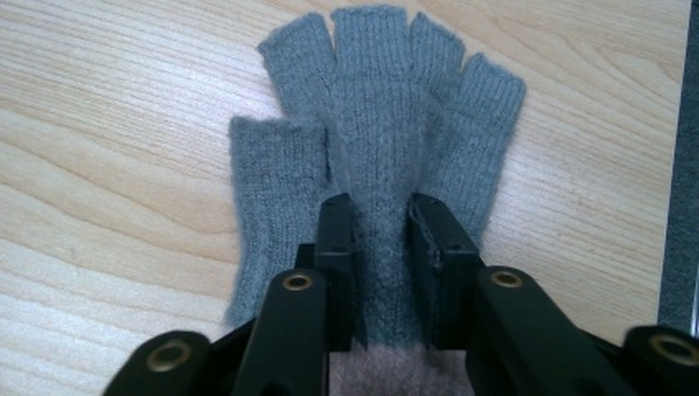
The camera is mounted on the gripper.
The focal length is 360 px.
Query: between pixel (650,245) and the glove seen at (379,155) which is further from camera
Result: Pixel (650,245)
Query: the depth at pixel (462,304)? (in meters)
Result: ~0.073m
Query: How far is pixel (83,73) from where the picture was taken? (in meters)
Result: ~0.133m
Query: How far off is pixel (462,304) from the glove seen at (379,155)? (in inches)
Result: ~1.7in
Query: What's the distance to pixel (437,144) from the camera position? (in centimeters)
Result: ~10.9cm
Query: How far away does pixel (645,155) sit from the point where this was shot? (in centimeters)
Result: ~12.8cm
